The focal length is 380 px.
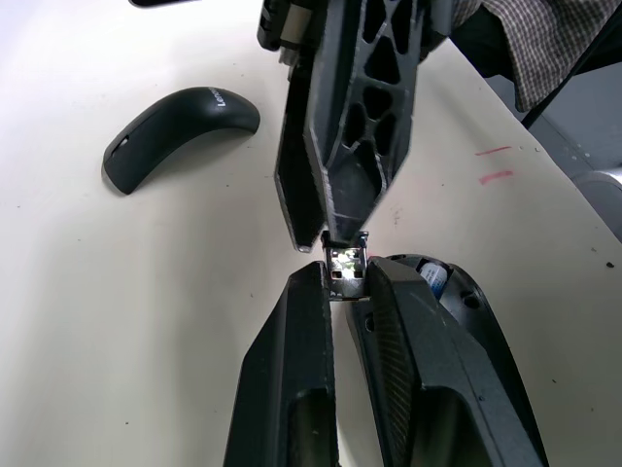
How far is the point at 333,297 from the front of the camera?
96mm

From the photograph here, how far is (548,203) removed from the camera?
208 millimetres

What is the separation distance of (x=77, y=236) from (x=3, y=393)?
0.10m

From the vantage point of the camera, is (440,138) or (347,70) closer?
(347,70)

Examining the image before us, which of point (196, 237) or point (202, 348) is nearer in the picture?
point (202, 348)

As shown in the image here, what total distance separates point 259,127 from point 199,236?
9.9 cm

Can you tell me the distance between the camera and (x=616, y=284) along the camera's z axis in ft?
0.58

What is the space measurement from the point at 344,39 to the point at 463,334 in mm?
69

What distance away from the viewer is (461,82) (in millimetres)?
277

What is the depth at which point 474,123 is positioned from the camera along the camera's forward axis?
0.827ft

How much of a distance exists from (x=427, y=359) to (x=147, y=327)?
178mm

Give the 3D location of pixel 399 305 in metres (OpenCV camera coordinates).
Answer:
(0.017, 0.014, 0.074)

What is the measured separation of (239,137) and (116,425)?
0.20 m

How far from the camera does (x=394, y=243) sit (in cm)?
20.9

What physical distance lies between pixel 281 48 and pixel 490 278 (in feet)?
0.48

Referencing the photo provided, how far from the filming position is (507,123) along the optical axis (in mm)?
248

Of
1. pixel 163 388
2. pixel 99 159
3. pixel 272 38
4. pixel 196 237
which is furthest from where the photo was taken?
pixel 99 159

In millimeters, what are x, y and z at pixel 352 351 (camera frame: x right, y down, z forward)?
(19, 55, 177)

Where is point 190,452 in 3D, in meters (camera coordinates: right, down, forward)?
(-0.052, 0.096, 0.164)

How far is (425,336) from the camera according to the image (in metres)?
0.07

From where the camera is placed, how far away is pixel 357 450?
0.15 meters

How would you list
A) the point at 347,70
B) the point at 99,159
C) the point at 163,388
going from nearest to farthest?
the point at 347,70 < the point at 163,388 < the point at 99,159

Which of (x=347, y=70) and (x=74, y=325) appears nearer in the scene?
(x=347, y=70)
